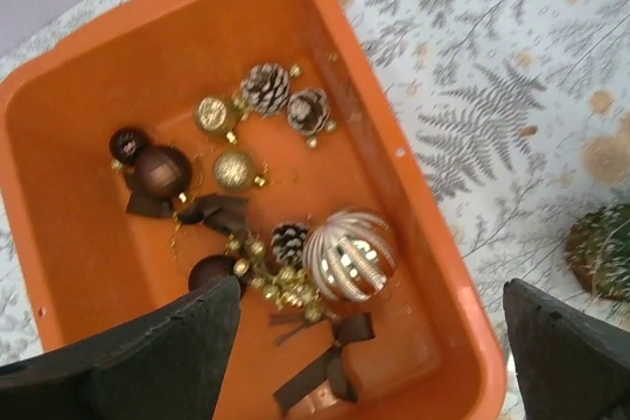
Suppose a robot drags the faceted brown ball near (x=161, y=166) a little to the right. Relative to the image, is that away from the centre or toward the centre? Toward the centre.
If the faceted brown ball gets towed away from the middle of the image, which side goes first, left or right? Left.
